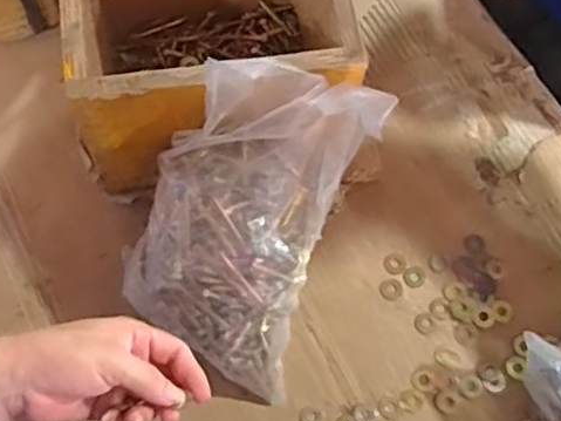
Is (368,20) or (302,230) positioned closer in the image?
(302,230)

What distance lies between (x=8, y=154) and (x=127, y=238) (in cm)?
14.4

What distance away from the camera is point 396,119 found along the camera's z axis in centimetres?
66.3

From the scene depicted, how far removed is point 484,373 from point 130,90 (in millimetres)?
373

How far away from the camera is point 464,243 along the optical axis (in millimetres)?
629

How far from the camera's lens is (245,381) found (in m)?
0.56

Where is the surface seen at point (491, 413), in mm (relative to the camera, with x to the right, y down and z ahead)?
(176, 170, 580)

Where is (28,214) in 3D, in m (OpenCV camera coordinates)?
(-0.227, 0.003, 0.606)

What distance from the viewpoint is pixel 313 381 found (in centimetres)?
57.9

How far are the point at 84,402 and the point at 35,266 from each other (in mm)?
189

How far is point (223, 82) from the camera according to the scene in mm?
459

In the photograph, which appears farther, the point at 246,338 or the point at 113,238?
the point at 113,238

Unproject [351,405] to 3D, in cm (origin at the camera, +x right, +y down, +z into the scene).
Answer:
(5.9, 16.2, 57.3)

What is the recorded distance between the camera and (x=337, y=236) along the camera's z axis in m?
0.62

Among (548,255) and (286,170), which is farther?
(548,255)

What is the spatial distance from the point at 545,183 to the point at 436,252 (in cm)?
12.8

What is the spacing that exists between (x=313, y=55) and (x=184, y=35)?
0.22 metres

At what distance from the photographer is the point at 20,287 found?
59.7 cm

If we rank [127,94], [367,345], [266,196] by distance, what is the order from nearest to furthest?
[127,94] < [266,196] < [367,345]

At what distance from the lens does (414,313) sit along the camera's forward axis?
1.973ft

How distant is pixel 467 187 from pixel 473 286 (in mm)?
96

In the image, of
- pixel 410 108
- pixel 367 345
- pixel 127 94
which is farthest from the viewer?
pixel 410 108

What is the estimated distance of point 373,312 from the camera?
1.966 feet
